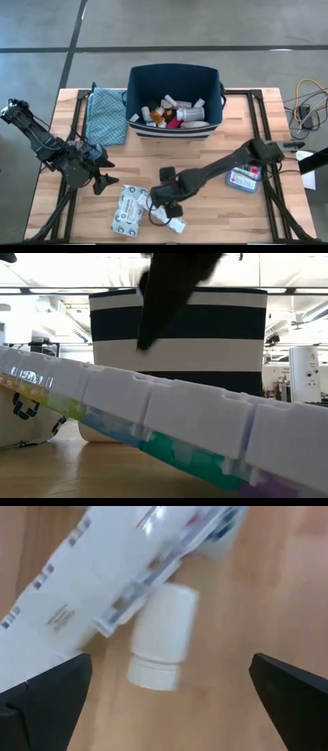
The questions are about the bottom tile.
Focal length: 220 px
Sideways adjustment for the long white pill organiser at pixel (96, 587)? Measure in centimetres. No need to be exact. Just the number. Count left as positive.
+5
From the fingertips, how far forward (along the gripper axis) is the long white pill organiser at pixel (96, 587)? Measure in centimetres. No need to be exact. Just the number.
5
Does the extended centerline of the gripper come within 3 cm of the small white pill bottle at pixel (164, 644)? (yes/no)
yes
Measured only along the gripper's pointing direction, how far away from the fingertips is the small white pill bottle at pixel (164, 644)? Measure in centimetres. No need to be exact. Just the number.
6
